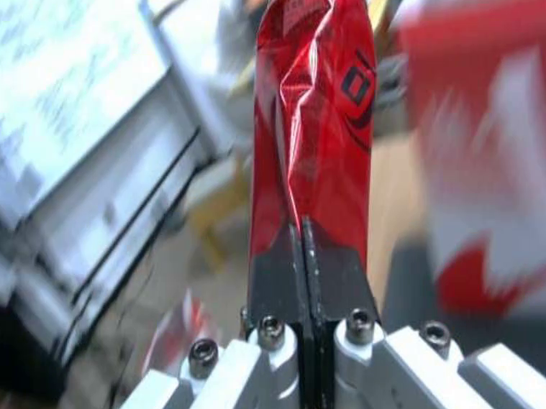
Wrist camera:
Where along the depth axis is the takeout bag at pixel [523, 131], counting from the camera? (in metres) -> 0.295
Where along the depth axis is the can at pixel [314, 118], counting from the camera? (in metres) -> 0.163
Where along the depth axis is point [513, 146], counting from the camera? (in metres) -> 0.305
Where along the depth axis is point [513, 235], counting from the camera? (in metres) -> 0.353
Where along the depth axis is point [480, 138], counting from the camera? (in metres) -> 0.318
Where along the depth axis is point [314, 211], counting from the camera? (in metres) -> 0.156
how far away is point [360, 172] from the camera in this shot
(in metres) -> 0.169
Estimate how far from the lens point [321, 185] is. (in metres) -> 0.159
